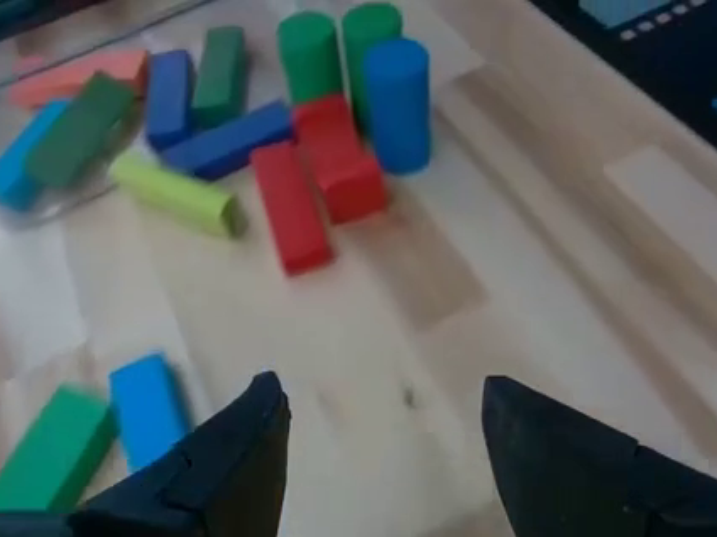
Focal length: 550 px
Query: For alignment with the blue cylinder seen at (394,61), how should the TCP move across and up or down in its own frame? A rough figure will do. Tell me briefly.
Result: The gripper should go 16 millimeters right and 76 millimeters up.
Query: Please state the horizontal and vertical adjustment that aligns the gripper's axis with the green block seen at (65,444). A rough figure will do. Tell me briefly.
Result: It's 120 millimeters left and 72 millimeters down.
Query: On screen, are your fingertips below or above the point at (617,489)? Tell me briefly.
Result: In the photo, the fingertips are above the point at (617,489).
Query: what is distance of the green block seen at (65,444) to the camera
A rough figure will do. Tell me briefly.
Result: I'd estimate 221 millimeters.
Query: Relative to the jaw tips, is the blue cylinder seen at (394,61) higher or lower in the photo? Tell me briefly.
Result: The blue cylinder seen at (394,61) is higher in the photo.
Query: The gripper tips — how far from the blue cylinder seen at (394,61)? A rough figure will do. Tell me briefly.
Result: I estimate 187 millimeters.
